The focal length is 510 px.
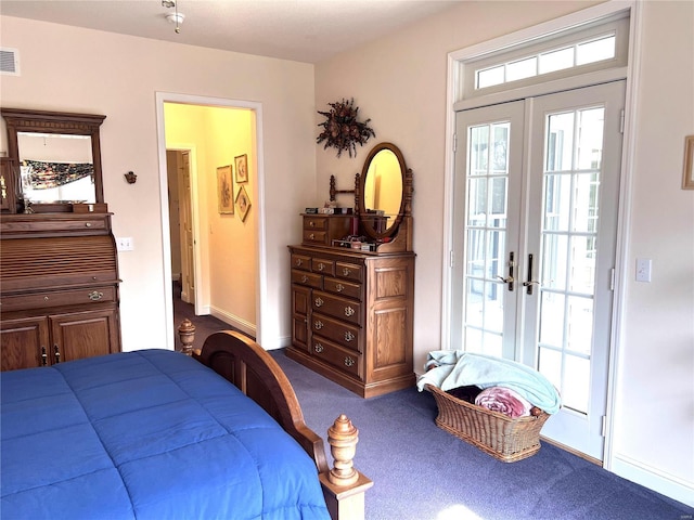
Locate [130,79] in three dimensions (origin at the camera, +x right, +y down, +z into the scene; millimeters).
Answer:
(-1698, -1417, 3969)

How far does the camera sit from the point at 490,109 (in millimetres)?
3217

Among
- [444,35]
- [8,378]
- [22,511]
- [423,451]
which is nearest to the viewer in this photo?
[22,511]

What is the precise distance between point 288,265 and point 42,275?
84.1 inches

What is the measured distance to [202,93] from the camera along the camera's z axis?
4.27 meters

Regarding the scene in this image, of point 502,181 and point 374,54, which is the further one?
point 374,54

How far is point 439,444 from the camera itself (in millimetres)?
2990

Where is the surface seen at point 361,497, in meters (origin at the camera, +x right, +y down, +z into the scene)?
(0.05, 0.74, 1.57)

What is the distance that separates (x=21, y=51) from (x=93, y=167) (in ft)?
2.95

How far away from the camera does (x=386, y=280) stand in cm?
370

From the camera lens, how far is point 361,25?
147 inches

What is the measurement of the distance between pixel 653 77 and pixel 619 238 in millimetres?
783

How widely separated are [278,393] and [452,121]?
2.37 metres

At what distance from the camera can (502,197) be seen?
3199 millimetres

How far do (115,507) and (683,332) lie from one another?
2441mm

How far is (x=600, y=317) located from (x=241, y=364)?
1.90m

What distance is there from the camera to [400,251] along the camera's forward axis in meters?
3.78

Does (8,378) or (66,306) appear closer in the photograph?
(8,378)

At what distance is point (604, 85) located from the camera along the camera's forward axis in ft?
8.57

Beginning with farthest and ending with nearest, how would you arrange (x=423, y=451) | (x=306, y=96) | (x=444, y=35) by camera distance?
(x=306, y=96) > (x=444, y=35) > (x=423, y=451)

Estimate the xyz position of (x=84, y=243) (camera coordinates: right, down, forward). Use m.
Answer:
(-1.84, -0.12, 3.54)

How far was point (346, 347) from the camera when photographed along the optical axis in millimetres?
3859

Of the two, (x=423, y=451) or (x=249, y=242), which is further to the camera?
(x=249, y=242)
